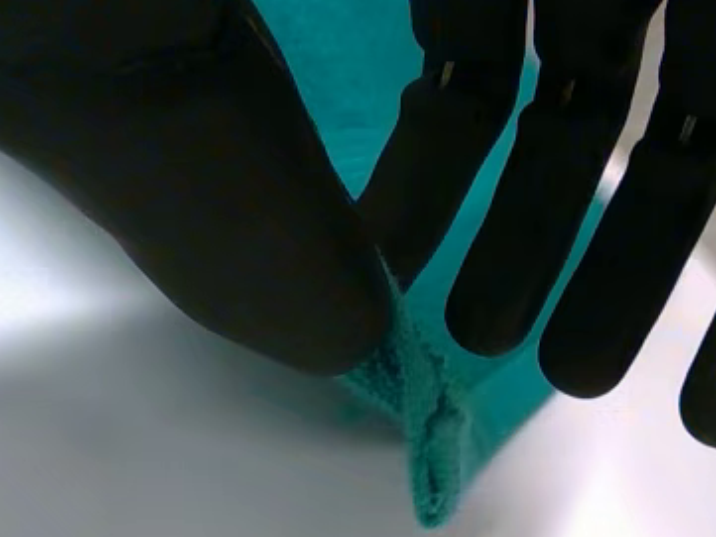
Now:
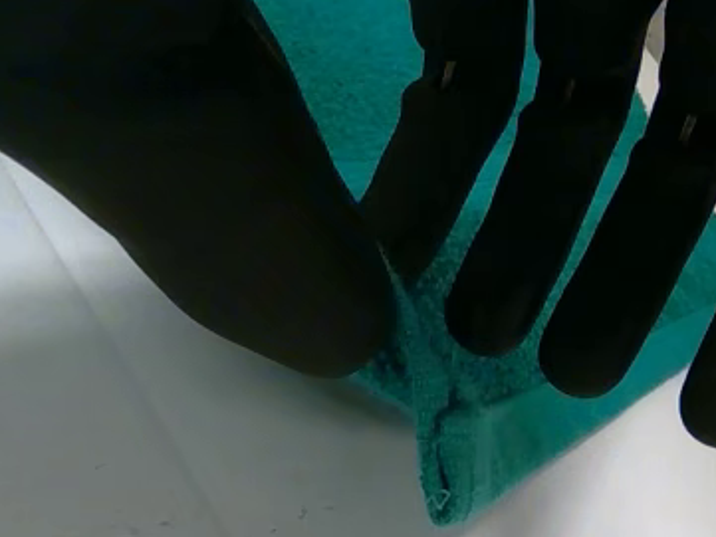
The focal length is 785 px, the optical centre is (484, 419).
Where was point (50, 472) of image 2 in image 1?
out of view
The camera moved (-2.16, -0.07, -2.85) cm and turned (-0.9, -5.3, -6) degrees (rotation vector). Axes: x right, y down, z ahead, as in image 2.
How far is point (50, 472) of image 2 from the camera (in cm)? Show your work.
In image 1: out of view, so can't triangulate
Depth by eye ~ 11.9 cm
